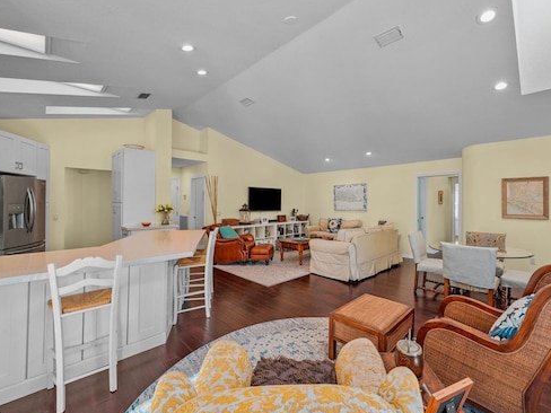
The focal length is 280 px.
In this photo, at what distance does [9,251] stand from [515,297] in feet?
22.8

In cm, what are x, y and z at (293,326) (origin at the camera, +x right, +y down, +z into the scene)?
(21, 129, 303)

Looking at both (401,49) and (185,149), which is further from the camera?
(185,149)

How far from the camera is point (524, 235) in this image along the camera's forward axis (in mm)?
4528

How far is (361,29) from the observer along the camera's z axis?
3100mm

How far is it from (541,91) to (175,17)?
4.65m

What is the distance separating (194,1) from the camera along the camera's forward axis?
237 centimetres

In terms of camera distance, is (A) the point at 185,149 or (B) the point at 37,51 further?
(A) the point at 185,149

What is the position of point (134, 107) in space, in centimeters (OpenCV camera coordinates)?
(-268, -193, 566)

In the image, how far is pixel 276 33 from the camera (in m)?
3.00

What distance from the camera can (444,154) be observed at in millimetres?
5677

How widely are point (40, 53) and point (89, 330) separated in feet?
9.49

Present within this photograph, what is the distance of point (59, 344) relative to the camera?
1.93 m

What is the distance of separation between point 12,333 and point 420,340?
2.78 meters

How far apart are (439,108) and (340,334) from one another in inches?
156

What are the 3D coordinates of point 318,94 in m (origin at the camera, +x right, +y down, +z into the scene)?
(0.78, -1.94, 4.73)

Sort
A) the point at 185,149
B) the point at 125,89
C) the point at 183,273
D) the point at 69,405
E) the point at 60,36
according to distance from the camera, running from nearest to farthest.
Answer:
the point at 69,405
the point at 60,36
the point at 183,273
the point at 125,89
the point at 185,149

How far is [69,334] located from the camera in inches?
90.7

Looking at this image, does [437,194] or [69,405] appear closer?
[69,405]

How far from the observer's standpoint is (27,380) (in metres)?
2.12

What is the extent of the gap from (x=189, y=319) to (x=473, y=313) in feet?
9.27

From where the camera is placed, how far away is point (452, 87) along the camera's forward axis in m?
3.77

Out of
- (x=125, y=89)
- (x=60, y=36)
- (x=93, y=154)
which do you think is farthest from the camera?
(x=93, y=154)
